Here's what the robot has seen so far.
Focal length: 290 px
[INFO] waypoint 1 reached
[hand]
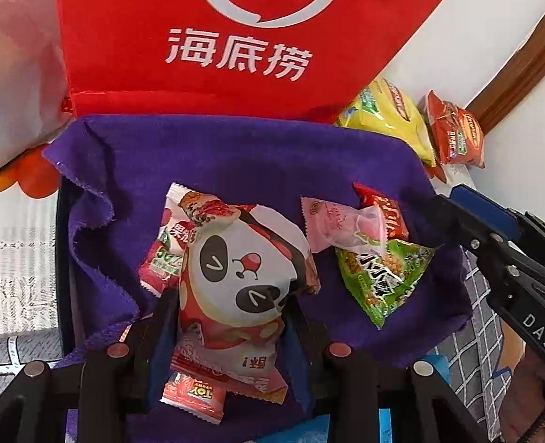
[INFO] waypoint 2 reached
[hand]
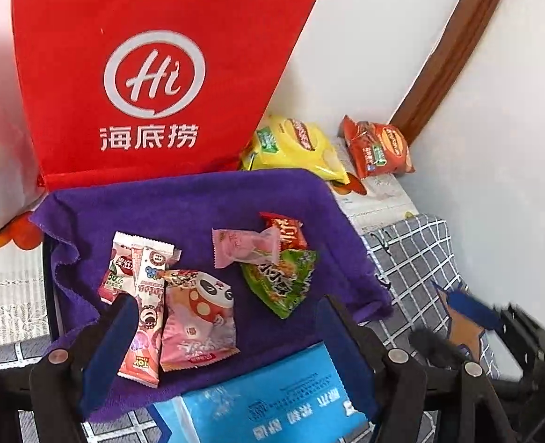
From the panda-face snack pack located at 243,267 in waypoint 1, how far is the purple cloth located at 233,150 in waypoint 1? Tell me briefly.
Roughly 149 mm in a straight line.

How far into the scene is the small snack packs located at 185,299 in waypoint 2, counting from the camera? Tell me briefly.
Roughly 210 mm.

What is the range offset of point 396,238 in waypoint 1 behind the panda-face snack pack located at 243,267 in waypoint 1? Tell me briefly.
139 mm farther.

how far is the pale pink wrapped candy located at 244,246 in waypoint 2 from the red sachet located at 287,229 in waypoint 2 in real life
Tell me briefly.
Just about 61 mm.

